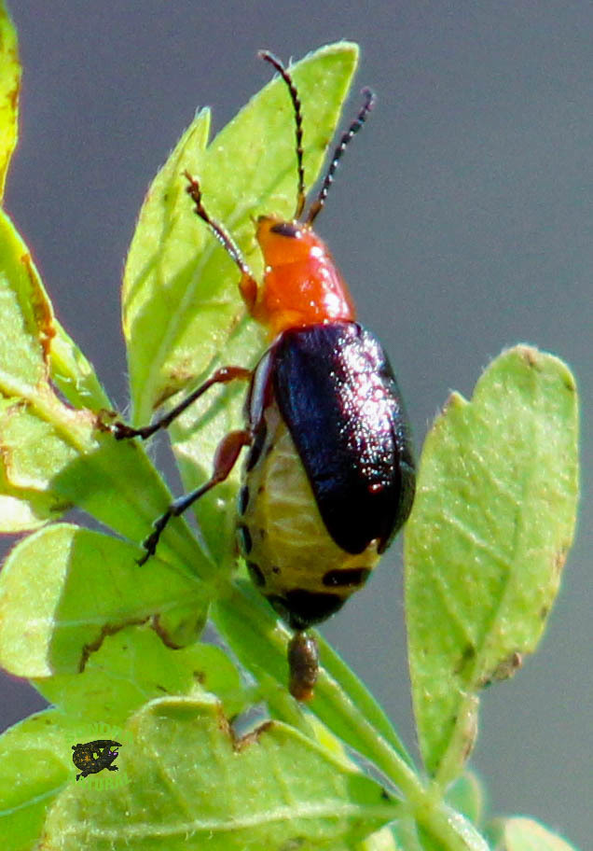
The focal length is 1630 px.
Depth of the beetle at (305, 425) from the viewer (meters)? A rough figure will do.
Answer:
0.03 m
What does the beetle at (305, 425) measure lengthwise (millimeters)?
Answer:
11 mm
